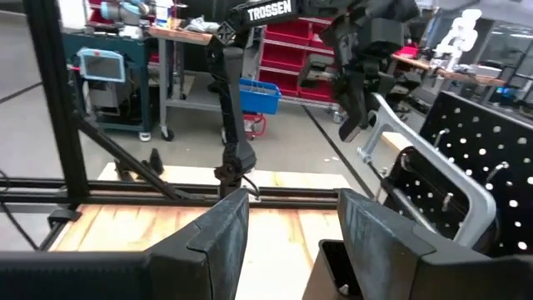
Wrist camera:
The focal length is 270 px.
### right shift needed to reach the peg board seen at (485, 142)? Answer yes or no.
Yes

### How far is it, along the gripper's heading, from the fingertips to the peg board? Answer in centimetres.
Looking down the gripper's axis, the fingertips are behind the peg board by 16.7cm.

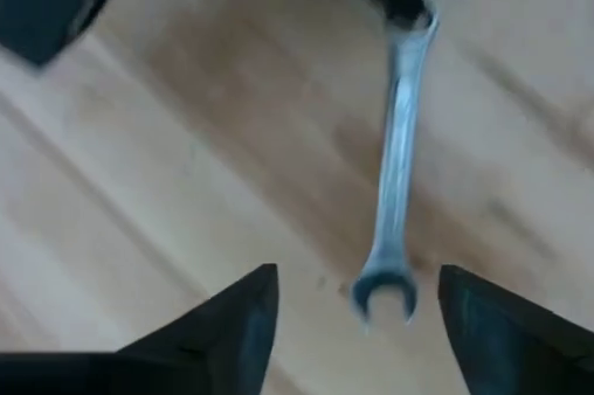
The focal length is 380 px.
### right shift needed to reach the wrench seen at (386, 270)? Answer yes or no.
Yes

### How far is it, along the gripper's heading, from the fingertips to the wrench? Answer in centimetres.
Looking down the gripper's axis, the fingertips are behind the wrench by 4.5cm.

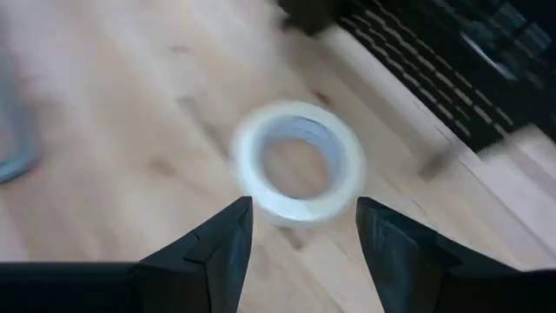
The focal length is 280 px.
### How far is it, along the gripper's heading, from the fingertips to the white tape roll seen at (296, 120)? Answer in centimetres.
Looking down the gripper's axis, the fingertips are behind the white tape roll by 16.9cm.

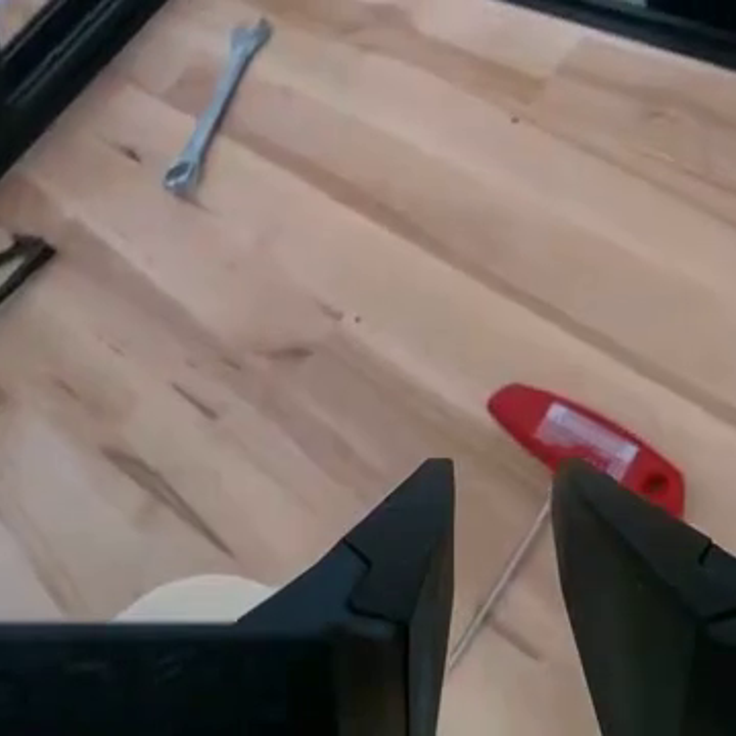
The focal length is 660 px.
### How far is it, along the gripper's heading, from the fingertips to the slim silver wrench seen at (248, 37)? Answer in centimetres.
Looking down the gripper's axis, the fingertips are behind the slim silver wrench seen at (248, 37) by 34.7cm.

